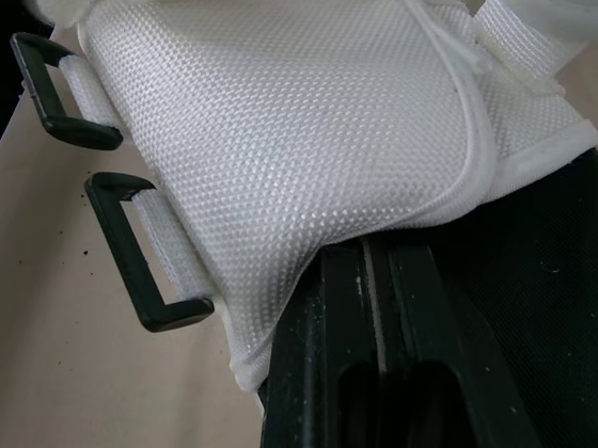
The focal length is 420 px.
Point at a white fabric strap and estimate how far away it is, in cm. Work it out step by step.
Location: (532, 53)
Edges: (474, 18), (559, 68)
Apparent span = √((559 - 474)² + (68 - 18)²) = 99 px
Real span ≈ 2.6 cm
Distance from the camera = focal length · real span / apparent span = 420 · 2.6 / 99 = 11.0 cm
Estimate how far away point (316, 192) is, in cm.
7.3
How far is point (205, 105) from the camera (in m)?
0.09
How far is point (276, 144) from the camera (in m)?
0.08
